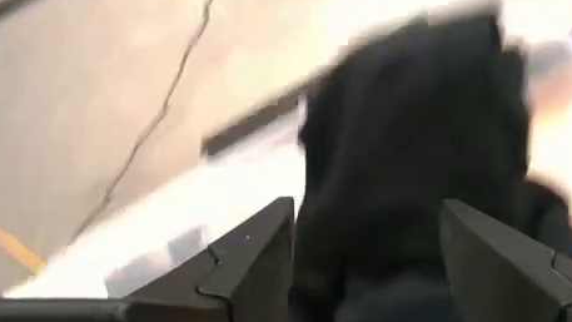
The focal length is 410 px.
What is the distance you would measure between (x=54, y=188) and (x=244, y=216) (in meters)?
1.29

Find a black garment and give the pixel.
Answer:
(422, 138)

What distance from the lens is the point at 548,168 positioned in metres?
0.26

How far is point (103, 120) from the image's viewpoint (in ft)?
4.52

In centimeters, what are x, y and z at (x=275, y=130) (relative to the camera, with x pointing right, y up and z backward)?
(-0.7, 2.3, -31.4)

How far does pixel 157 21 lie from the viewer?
1.39m

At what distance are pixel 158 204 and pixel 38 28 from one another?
1.54 m

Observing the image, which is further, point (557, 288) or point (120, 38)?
point (120, 38)

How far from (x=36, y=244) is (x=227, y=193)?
130.8 centimetres

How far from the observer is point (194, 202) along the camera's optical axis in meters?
0.33

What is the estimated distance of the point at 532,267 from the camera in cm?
6.4

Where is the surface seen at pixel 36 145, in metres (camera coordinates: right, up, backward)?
(-0.827, 0.051, -1.444)

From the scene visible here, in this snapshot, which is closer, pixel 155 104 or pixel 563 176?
pixel 563 176

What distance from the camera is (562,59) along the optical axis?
10.63 inches

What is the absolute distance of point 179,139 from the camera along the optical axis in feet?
4.24

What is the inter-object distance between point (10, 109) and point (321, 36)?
1117 mm

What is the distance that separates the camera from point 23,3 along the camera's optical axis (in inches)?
64.35

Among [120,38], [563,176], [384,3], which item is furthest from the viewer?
[120,38]
